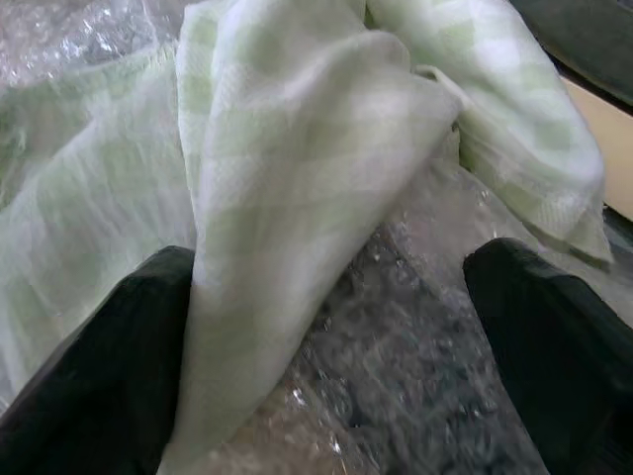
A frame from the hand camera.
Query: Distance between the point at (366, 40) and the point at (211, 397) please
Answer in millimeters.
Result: Straight line: 83 mm.
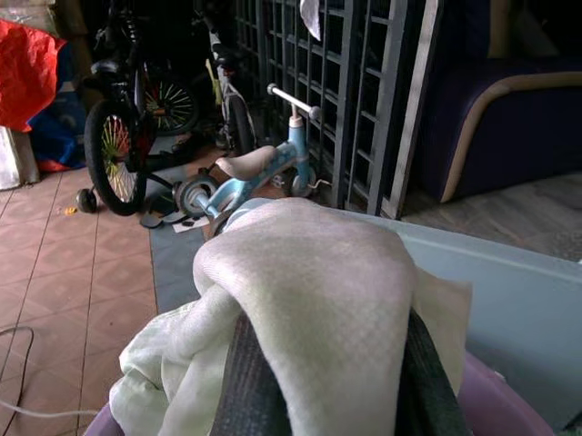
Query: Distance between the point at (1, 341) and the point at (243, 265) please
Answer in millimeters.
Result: Straight line: 1274 mm.
